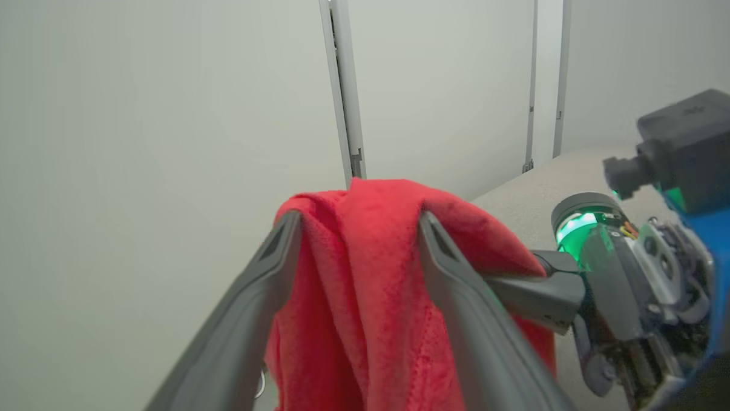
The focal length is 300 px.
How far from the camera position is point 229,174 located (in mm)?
602

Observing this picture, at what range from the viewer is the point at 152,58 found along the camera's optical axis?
0.48 metres

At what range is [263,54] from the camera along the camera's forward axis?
1.940 feet

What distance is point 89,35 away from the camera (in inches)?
16.60

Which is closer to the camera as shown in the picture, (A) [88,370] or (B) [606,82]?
(A) [88,370]

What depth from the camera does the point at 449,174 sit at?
1.09 metres

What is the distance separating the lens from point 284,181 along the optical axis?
0.68 meters

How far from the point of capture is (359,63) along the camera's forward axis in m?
0.74

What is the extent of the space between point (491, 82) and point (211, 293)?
1167 mm

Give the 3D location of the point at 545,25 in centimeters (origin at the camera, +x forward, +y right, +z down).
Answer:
(110.9, 70.6, -70.2)

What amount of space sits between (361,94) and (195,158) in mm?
428

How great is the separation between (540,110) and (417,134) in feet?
2.26

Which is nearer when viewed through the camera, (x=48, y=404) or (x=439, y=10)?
(x=48, y=404)

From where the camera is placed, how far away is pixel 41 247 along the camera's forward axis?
1.442 ft

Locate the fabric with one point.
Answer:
(367, 280)

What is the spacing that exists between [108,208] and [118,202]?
1.8cm

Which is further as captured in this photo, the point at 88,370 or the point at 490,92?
the point at 490,92

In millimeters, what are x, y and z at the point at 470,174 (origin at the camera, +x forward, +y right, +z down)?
(1179, 424, -125)
